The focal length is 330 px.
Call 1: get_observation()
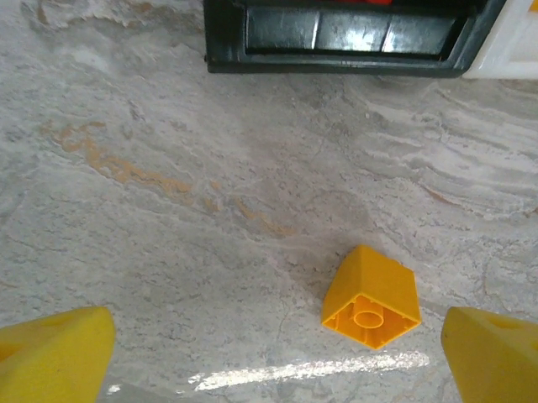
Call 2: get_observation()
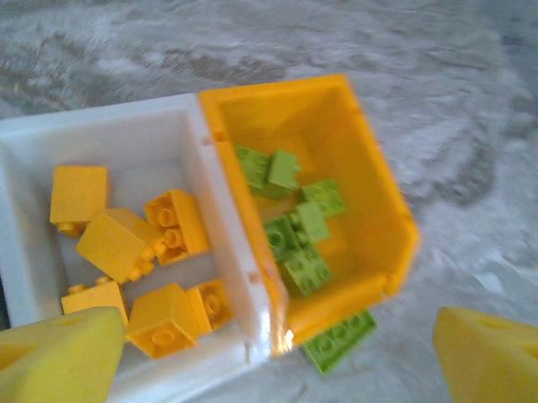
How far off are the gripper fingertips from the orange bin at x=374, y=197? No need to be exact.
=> 186 mm
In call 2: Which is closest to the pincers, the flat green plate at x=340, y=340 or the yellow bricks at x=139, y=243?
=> The yellow bricks
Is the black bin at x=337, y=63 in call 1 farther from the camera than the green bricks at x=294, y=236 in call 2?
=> Nope
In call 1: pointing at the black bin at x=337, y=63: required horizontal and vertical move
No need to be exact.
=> Right: 25 mm, then up: 65 mm
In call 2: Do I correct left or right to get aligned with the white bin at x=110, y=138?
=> Left
